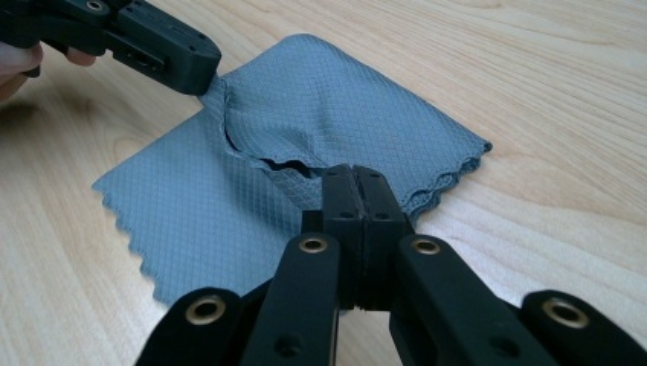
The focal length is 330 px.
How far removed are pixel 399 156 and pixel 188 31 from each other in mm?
106

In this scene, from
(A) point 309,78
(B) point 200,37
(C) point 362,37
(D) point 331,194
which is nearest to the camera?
(D) point 331,194

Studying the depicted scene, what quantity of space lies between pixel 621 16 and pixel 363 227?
225mm

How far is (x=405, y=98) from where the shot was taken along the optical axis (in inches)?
6.25

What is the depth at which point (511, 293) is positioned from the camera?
0.383 ft

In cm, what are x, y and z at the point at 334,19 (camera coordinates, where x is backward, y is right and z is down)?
(-21.9, 0.8, -10.9)

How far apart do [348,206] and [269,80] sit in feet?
0.380

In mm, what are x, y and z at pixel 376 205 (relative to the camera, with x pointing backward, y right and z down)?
(-80, 13, 5)

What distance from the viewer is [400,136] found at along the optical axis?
0.471ft

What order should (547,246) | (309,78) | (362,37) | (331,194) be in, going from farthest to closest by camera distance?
(362,37), (309,78), (547,246), (331,194)

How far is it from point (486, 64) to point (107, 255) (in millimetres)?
210

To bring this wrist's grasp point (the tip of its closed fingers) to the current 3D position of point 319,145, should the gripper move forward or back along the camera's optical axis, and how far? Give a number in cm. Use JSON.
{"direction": "forward", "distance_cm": 3.6}

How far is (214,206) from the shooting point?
0.143 m

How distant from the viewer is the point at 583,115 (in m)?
0.155

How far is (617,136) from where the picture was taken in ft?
0.483

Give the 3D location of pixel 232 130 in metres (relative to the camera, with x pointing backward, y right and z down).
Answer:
(-0.160, -0.044, -0.025)

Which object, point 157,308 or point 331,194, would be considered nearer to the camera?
point 331,194

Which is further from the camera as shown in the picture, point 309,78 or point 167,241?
point 309,78

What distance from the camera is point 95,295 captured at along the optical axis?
0.438 feet

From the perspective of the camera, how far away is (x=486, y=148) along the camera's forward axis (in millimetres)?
145

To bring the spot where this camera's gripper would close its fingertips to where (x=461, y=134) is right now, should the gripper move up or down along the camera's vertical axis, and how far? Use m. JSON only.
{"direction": "up", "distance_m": 0.027}

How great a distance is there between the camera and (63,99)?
0.669ft

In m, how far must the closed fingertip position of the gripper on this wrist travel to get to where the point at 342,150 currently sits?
0.038

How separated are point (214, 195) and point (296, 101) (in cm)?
6.1

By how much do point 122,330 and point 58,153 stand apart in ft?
0.371

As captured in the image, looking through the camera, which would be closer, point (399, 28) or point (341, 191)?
point (341, 191)

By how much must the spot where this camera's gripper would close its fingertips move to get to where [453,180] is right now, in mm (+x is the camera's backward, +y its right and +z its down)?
(-21, 44, -7)
